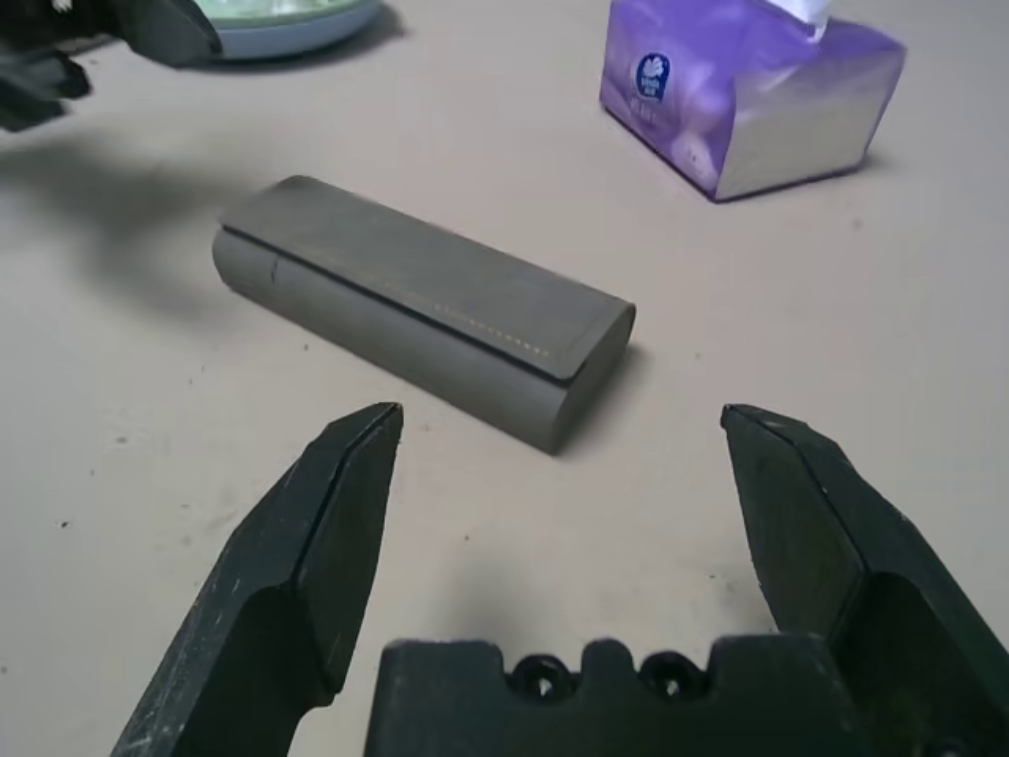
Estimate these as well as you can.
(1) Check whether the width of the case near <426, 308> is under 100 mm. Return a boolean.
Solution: True
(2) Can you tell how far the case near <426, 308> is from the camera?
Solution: 205 mm
